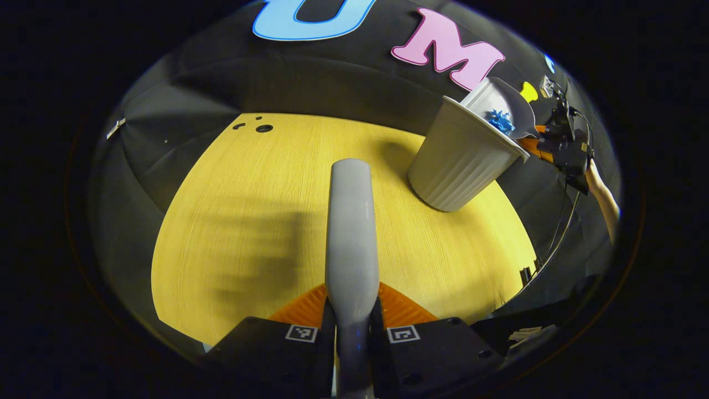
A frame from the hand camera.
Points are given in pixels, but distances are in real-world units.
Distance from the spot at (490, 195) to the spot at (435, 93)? 18.4 in
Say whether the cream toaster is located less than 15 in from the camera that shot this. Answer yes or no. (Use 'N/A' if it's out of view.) N/A
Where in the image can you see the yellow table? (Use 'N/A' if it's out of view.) (249, 221)
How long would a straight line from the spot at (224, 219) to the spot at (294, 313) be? 10.3 in
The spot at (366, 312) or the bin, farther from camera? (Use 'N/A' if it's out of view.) the bin
